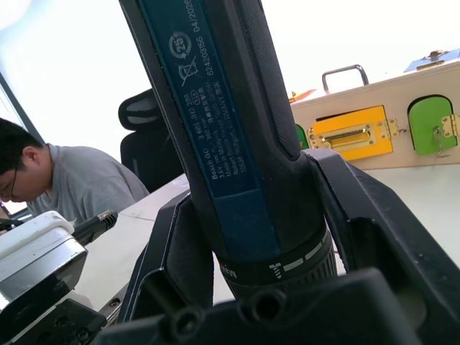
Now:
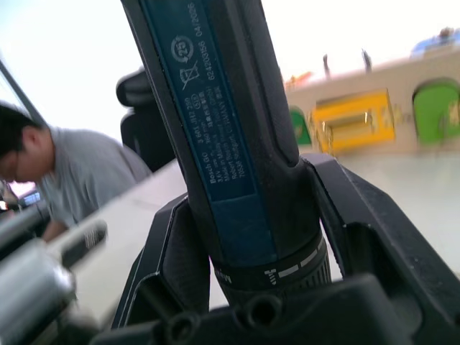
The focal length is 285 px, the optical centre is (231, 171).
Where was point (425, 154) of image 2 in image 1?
[421, 167]
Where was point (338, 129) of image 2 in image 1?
[337, 144]
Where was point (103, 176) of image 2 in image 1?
[102, 193]
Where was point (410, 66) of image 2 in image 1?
[404, 83]
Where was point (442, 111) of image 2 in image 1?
[436, 125]
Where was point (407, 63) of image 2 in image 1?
[402, 80]
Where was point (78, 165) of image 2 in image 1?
[77, 182]
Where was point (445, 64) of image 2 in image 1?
[437, 81]
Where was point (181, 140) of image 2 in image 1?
on the gripper
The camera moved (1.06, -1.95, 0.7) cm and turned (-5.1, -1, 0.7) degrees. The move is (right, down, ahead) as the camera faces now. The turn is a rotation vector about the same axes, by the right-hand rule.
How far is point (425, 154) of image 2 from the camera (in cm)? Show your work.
Match in image 1: (421, 167)
Lens distortion: small
Without the rotation = (421, 167) rotated by (5.1, 1, -0.7) degrees = (429, 139)
Shift in y = 139 - 154 = -15 px
Pixels from centre = 139 - 171 = -32 px
Depth = (focal length × move down - pixels from centre × move ahead) / shift = (285 × (-1.95) - (-32) × 0.7) / (-15) = (-555.75 - (-22.4)) / (-15) = -533.35 / (-15) = 35.6 cm
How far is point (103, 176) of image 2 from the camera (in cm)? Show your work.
Match in image 1: (102, 193)
Lens distortion: small
Without the rotation = (102, 193) rotated by (5.1, 1, -0.7) degrees = (108, 169)
Shift in y = 169 - 176 = -7 px, too small to triangulate
Depth by eye ≈ 88.9 cm
